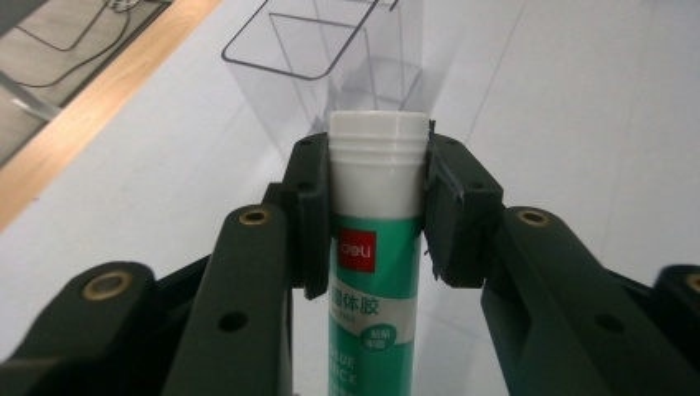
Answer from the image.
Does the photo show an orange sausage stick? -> No.
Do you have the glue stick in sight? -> Yes.
